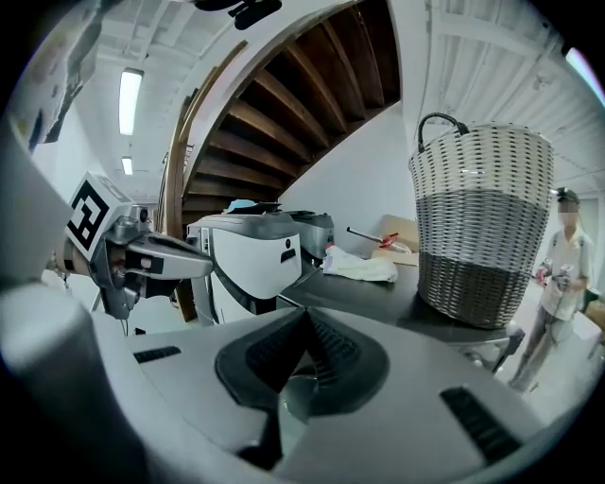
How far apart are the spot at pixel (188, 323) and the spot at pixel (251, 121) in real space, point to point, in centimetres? 195.6 centimetres.
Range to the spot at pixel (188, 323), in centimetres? 109.1 centimetres.
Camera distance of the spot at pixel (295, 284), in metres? 0.446 metres.
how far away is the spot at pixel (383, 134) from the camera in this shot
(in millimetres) 1301 millimetres.
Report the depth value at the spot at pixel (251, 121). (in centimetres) 85.7 centimetres.
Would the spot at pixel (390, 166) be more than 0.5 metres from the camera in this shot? Yes.
